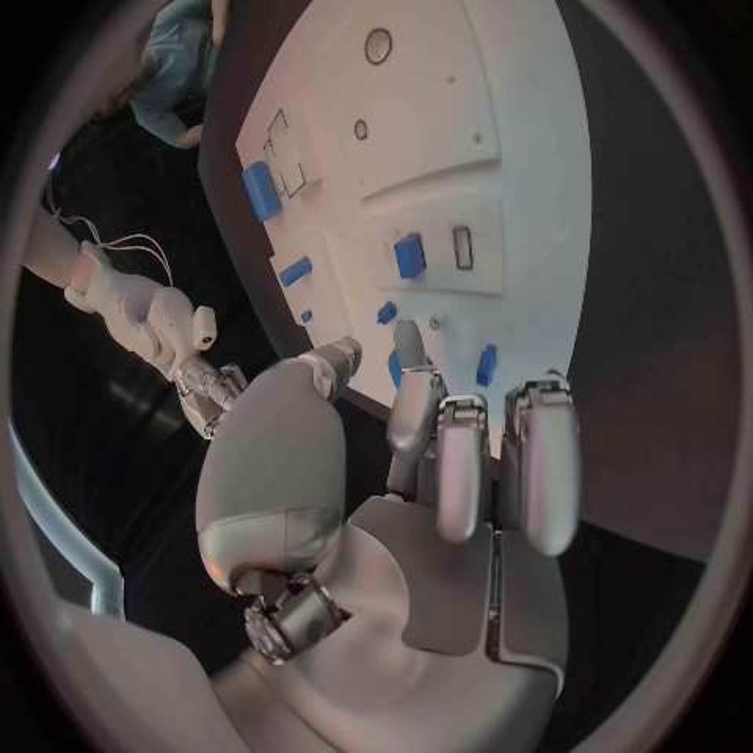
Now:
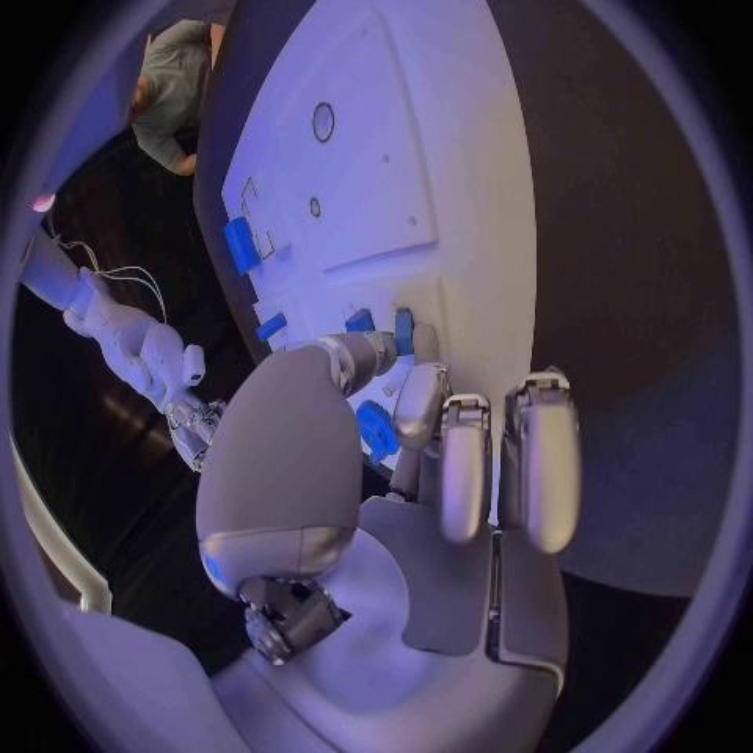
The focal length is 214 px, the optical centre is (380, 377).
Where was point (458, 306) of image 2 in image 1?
[518, 226]
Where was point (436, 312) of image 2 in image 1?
[497, 231]
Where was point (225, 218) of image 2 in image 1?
[239, 167]
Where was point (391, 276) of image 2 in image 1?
[446, 197]
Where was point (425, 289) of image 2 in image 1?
[486, 207]
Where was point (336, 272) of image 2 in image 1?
[378, 200]
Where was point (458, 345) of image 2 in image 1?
[516, 268]
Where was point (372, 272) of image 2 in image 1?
[423, 194]
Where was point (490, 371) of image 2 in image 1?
[546, 295]
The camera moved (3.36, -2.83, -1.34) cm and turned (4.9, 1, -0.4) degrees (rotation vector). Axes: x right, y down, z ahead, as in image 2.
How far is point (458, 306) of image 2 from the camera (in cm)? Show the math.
Same point in image 1: (518, 226)
Lens distortion: too large to triangulate
Estimated depth: about 11.8 cm
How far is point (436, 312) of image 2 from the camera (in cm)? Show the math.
Same point in image 1: (497, 231)
Lens distortion: too large to triangulate
Estimated depth: about 12.4 cm
